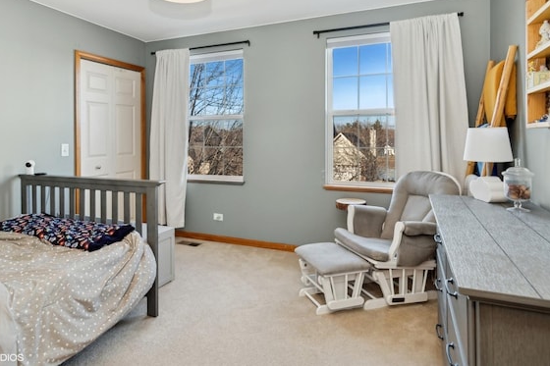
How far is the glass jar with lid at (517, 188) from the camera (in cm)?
174.1
